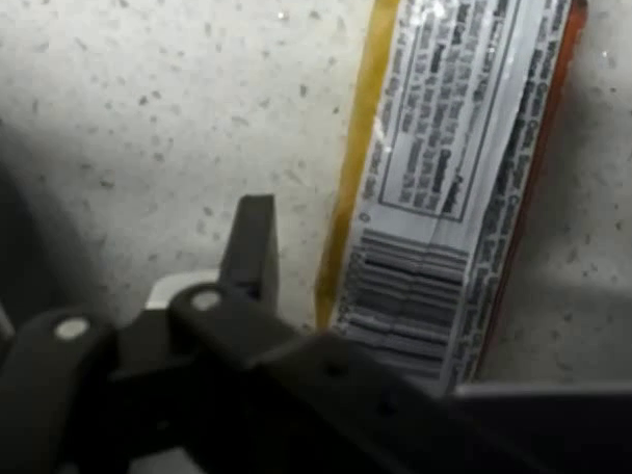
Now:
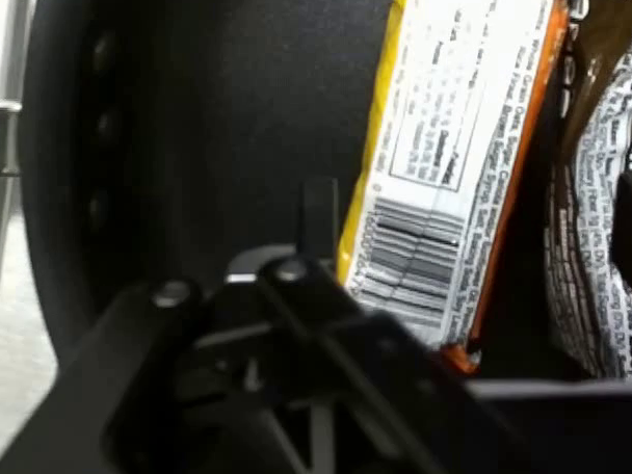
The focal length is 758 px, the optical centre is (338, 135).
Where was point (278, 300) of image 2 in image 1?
on the gripper
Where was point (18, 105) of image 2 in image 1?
out of view
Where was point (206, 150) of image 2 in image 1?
out of view
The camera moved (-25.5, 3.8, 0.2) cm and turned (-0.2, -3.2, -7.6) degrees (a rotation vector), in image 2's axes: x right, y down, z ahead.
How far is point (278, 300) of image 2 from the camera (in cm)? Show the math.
In image 1: it moves with the camera, so can't triangulate
Estimated depth ≈ 11.3 cm
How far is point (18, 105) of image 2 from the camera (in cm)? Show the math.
In image 1: out of view, so can't triangulate
Estimated depth ≈ 16.5 cm
